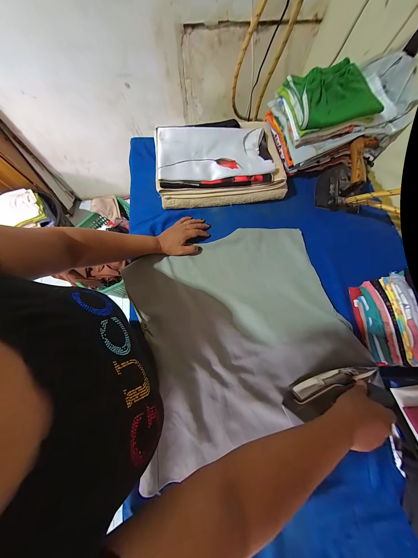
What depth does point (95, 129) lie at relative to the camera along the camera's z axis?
1.180 meters

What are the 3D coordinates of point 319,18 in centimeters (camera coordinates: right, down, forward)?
(47.8, -112.8, 77.7)

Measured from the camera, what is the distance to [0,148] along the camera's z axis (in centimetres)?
106.7

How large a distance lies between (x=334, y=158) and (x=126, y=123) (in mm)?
1239

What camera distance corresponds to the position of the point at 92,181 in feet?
4.783

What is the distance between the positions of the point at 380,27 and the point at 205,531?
1270 mm

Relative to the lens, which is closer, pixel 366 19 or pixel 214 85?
pixel 366 19

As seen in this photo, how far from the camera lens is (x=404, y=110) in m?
0.513

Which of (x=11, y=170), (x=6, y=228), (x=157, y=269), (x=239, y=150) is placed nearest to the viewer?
(x=6, y=228)

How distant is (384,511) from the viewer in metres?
0.361

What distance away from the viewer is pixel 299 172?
60.8cm

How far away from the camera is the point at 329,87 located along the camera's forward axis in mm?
484

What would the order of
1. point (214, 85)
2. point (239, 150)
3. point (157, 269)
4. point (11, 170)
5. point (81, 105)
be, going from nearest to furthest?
point (157, 269) < point (239, 150) < point (214, 85) < point (81, 105) < point (11, 170)

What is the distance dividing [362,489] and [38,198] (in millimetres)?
1980

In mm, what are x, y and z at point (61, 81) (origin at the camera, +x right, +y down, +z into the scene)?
(-787, -1054, 961)

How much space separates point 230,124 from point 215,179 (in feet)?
0.740

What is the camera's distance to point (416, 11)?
1.616ft

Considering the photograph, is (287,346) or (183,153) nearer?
(287,346)

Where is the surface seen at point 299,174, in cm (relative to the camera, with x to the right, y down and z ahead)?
(30.9, -35.6, 61.1)

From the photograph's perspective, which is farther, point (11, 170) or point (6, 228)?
point (11, 170)

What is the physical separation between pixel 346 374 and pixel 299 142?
629mm

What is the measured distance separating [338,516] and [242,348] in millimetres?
366

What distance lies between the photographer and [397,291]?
1.224ft
